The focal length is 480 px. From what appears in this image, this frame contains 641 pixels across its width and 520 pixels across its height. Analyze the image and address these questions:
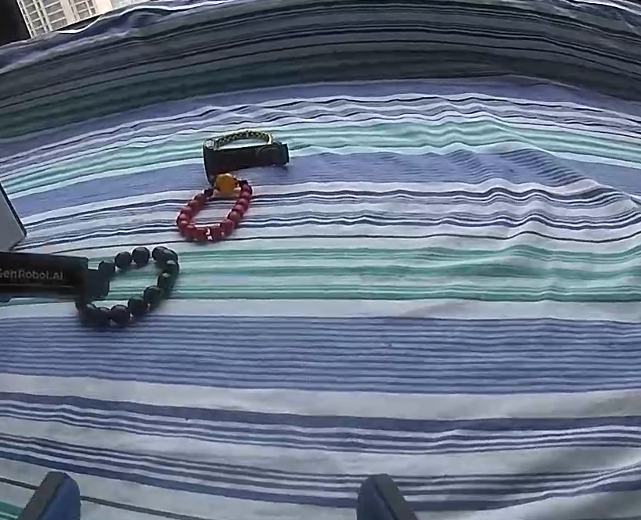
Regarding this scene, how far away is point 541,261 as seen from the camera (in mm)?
299

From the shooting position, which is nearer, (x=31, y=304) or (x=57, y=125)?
(x=31, y=304)

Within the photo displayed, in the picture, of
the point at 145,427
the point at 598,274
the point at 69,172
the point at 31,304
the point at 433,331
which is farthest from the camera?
the point at 69,172

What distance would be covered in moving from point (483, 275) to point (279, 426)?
159 mm

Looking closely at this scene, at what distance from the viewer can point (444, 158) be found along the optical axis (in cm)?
41.3

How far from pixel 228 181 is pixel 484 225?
0.205m

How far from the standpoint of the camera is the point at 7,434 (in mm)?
219

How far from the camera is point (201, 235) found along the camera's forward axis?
0.343 meters

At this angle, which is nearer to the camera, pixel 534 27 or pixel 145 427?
pixel 145 427

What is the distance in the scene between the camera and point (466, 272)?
0.294m

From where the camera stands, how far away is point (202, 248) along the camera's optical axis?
0.339 meters

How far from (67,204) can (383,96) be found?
14.37 inches

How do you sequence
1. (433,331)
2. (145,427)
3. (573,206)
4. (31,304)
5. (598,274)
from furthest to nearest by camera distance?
1. (573,206)
2. (31,304)
3. (598,274)
4. (433,331)
5. (145,427)

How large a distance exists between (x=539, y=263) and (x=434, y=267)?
75 millimetres

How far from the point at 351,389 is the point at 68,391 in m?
0.162

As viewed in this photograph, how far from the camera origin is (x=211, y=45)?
598 mm

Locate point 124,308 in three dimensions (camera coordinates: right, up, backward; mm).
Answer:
(-123, -29, -285)

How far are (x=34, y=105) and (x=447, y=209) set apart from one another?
63.9cm

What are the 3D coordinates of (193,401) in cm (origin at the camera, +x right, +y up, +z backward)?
(-6.4, -7.3, -23.3)

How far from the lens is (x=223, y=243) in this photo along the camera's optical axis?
0.341m

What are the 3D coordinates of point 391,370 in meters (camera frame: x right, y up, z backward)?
(0.037, -0.055, -0.241)

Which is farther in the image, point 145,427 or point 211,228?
point 211,228

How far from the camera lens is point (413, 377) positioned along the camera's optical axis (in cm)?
23.6
